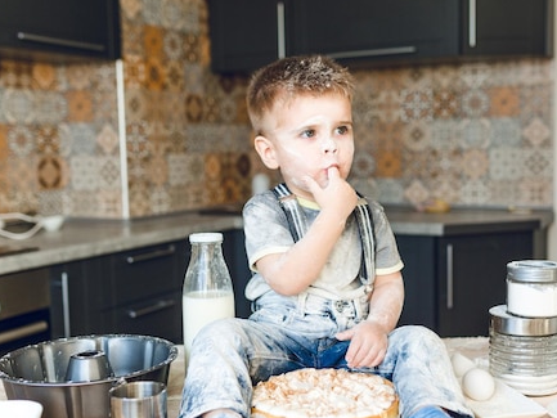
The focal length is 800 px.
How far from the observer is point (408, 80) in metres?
3.61

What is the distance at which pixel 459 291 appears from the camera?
2.98 meters

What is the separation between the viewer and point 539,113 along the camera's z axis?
3.37 meters

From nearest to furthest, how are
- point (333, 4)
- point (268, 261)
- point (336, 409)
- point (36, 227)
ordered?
point (336, 409), point (268, 261), point (36, 227), point (333, 4)

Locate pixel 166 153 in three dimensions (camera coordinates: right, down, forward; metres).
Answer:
(-0.48, -0.24, 3.49)

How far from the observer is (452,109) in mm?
3531

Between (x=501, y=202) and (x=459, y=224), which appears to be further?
(x=501, y=202)

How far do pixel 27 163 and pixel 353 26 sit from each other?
4.74ft

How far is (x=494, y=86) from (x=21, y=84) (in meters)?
1.96

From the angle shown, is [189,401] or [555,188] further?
[555,188]

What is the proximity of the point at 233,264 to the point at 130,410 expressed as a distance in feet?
7.67

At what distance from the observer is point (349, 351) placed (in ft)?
3.69

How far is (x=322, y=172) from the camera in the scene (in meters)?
1.24

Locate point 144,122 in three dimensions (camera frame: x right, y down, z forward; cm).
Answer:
(-55, -36, 336)

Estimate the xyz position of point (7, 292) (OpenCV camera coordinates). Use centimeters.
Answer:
(-76, 24, 228)

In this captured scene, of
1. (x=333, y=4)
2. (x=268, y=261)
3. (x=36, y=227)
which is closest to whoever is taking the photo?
(x=268, y=261)

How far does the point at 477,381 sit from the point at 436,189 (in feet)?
8.48

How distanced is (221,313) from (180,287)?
180 centimetres

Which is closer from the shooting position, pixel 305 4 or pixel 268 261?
pixel 268 261

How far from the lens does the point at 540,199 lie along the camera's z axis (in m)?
3.40

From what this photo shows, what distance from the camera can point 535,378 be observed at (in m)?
1.12

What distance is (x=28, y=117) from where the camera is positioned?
3239mm

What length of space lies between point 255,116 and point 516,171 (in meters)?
2.33
